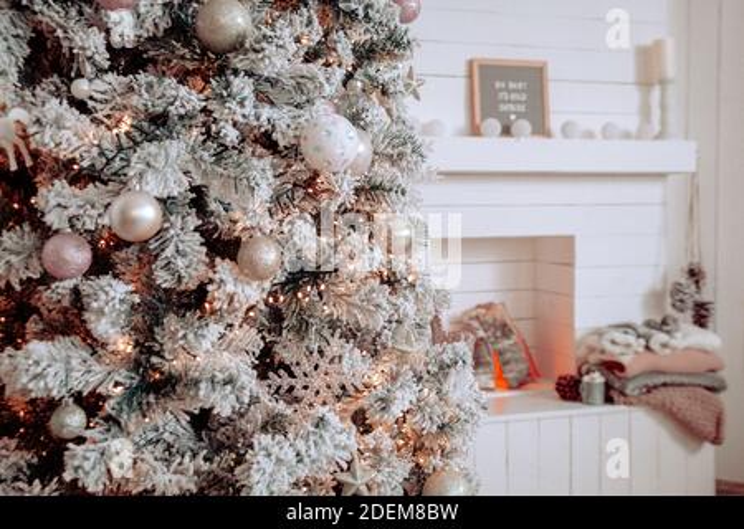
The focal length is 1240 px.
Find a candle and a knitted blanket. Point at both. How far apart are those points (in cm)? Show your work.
Candle: pixel (665, 60), depth: about 362.5 cm
Knitted blanket: pixel (685, 409), depth: about 344.1 cm
Gap in the image plane: about 99.6 cm
Depth gap = 362.5 - 344.1 = 18.4 cm
Distance = sqrt(gap in the image plane^2 + depth gap^2) = sqrt(99.6^2 + 18.4^2) = 101.3 cm
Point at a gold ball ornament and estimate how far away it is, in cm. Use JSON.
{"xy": [136, 217], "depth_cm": 208.5}
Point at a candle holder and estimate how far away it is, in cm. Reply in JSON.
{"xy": [667, 109], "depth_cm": 367.3}
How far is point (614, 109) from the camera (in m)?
3.681
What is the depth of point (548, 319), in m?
3.843
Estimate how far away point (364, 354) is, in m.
2.328
